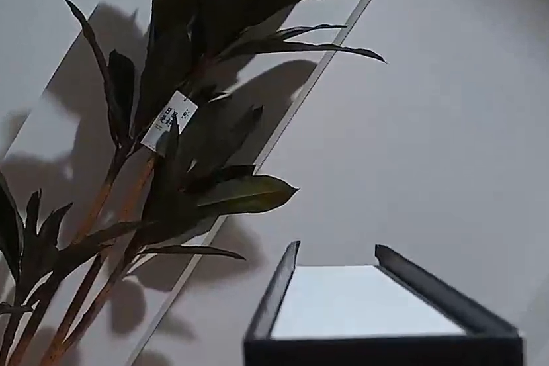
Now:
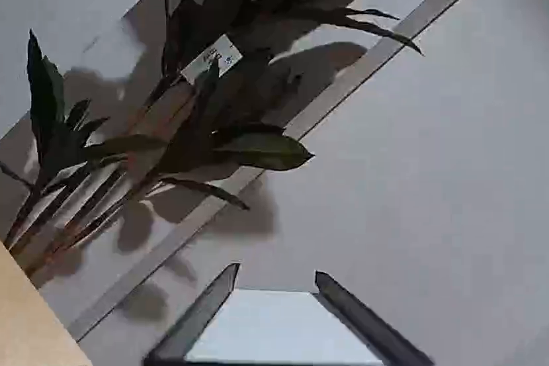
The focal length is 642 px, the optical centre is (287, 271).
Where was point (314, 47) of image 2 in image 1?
[261, 73]
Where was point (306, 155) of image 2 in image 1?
[289, 190]
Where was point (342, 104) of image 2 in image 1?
[296, 121]
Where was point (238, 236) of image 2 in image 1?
[226, 279]
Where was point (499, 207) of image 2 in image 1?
[475, 180]
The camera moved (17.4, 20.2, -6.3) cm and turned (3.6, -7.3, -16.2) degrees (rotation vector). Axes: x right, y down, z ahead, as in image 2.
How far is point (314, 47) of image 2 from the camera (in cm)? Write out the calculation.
Match in image 1: (261, 73)
Lens distortion: small
Corrected for the turn = (261, 73) rotated by (-3.6, 7.3, 16.2) degrees = (392, 127)
Disparity in y = 127 - 47 = 80 px
Pixels from centre = 127 - 271 = -144 px
Depth = (focal length · move down - pixels from centre · move ahead) / disparity = (642 · 20.2 - (-144) · (-6.3)) / 80 = (12968.4 - 907.2) / 80 = 12061.2 / 80 = 150.8 cm
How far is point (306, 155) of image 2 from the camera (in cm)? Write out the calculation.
Match in image 1: (289, 190)
Lens distortion: small
Corrected for the turn = (289, 190) rotated by (-3.6, 7.3, 16.2) degrees = (387, 245)
Disparity in y = 245 - 155 = 90 px
Pixels from centre = 245 - 271 = -26 px
Depth = (focal length · move down - pixels from centre · move ahead) / disparity = (642 · 20.2 - (-26) · (-6.3)) / 90 = (12968.4 - 163.8) / 90 = 12804.6 / 90 = 142.3 cm
